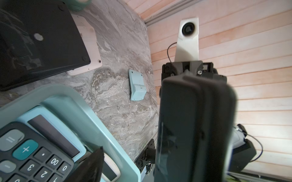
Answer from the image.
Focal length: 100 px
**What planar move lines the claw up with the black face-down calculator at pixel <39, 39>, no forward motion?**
0.193 m left / 0.087 m up

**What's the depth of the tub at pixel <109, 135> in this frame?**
0.190 m

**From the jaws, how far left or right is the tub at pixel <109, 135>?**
0.063 m left

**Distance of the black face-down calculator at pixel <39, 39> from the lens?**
0.190 m

